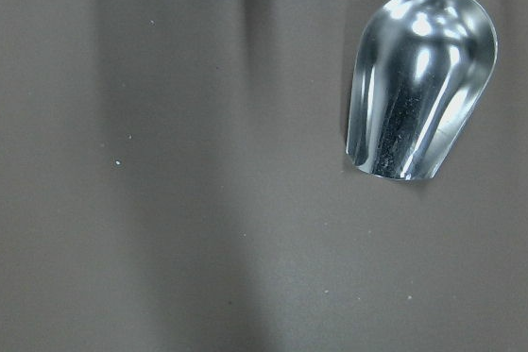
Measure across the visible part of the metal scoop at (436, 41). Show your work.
Physical size ≈ 9.2 cm
Opposite edges: (377, 10), (493, 71)
Apparent size = √((493 − 377)² + (71 − 10)²) = 131 px
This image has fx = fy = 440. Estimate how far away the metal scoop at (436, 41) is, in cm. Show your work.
Depth = focal length × physical size / apparent size = 440 × 9.2 / 131 = 30.9 cm
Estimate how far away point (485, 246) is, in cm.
34.7
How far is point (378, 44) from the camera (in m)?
0.313
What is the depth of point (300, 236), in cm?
35.1
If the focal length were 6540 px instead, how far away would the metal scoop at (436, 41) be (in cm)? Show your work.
Depth = focal length × physical size / apparent size = 6540 × 9.2 / 131 = 459.3 cm
